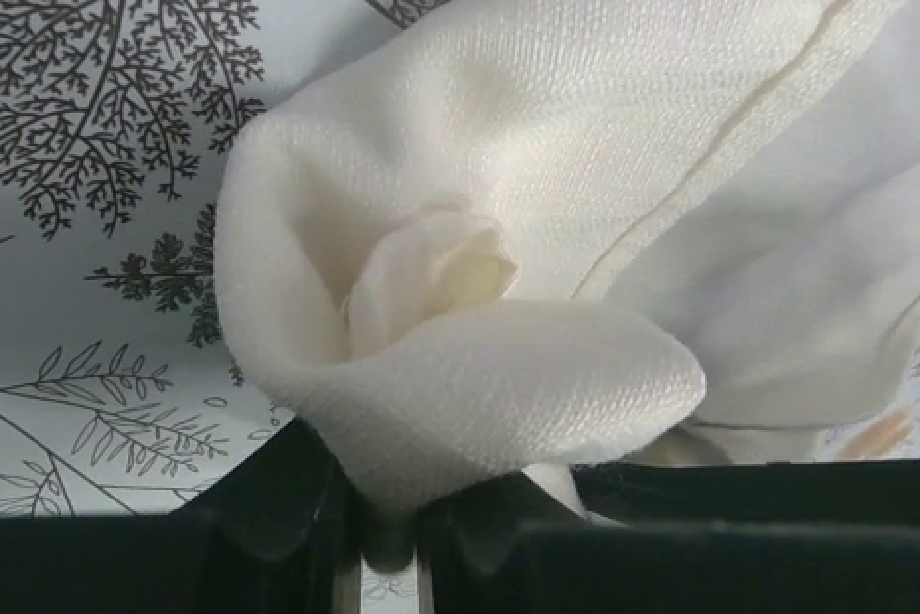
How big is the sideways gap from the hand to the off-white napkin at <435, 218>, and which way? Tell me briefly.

8 millimeters right to line up with the off-white napkin at <435, 218>.

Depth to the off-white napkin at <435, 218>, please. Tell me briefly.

Around 122 millimeters.

